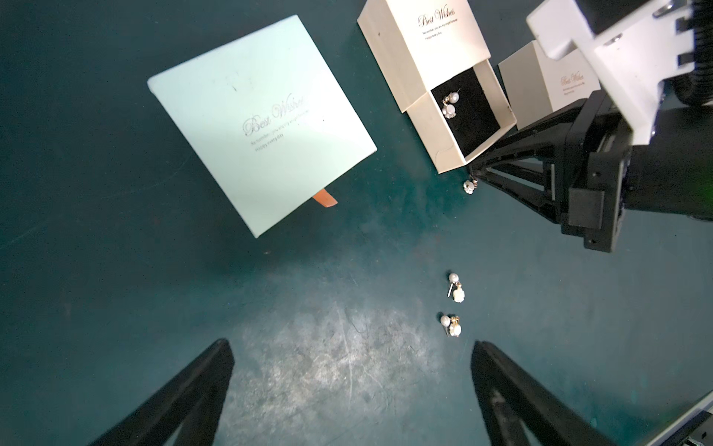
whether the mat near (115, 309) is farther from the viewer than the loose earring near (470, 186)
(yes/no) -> no
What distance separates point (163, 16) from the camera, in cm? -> About 15.4 centimetres.
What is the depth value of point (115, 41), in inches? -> It's roughly 5.7 inches from the lens.
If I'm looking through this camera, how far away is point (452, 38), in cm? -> 19.1 centimetres from the camera.
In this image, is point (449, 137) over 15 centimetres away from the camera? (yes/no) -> yes
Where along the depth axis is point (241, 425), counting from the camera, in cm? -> Roughly 15.4 centimetres from the viewpoint.
